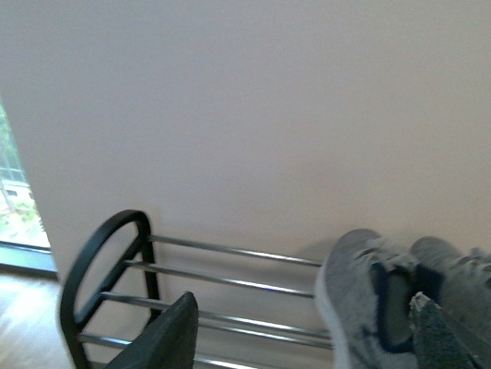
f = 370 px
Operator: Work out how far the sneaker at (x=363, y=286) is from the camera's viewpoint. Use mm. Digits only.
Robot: 326
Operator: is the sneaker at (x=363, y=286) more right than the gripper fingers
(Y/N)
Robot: Y
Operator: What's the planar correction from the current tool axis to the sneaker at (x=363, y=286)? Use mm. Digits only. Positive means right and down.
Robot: [76, 140]
